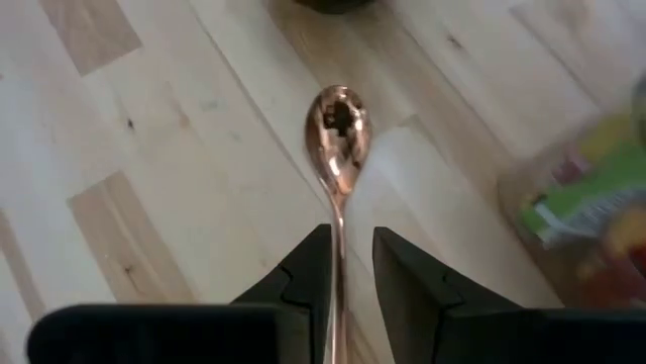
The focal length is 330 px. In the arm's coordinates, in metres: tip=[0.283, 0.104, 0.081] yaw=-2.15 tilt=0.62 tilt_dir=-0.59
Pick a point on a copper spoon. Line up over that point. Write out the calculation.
Copper spoon: at (338, 131)
Going straight down, the gripper lands at: (339, 253)
Gap right in the picture ≈ -0.002 m
Gap up in the picture ≈ 0.072 m
Picture right, in the arm's axes = (cos(yaw), sin(yaw)) = (cos(-2.15), sin(-2.15)) = (-0.547, -0.837)
Picture up, in the arm's axes = (-sin(yaw), cos(yaw)) = (0.837, -0.547)
Move = gap right × picture right + gap up × picture up = -0.002 × (-0.547, -0.837) + 0.072 × (0.837, -0.547) = (0.061, -0.038) m
Target = tip + move = (0.283, 0.104) + (0.061, -0.038) = (0.344, 0.066) m
Distance to move = √(0.061² + (-0.038)²) = 0.072 m
Lined up before the move (within 0.02 m)? 0.072 ≥ 0.02, so no
